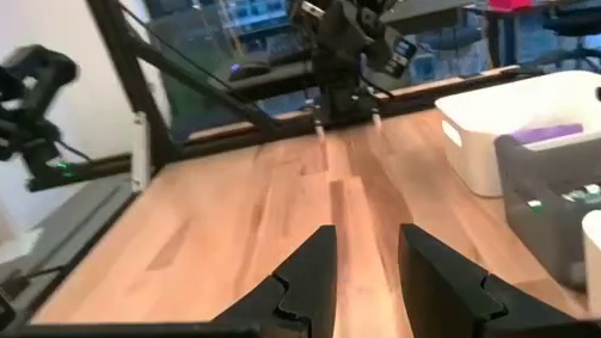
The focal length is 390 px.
**Question:** Is the gap between the camera and the point at x=565, y=18 smaller than 600 centimetres?
**Answer:** yes

**Question:** Is it the point at x=207, y=78 or the point at x=36, y=216 that's closer to the camera?
**Answer:** the point at x=207, y=78

**Question:** what depth is the point at x=24, y=293 at
**Answer:** 43.6 centimetres

**Question:** Work out how far the point at x=8, y=260 is from the camera's viewpoint.
**Answer:** 257.4 centimetres

**Question:** how far is the point at x=8, y=260 from the point at x=24, y=293 in real life
**Answer:** 266.7 centimetres

**Question:** is the point at x=562, y=244 more distant from the lens than the point at x=94, y=265
**Answer:** no

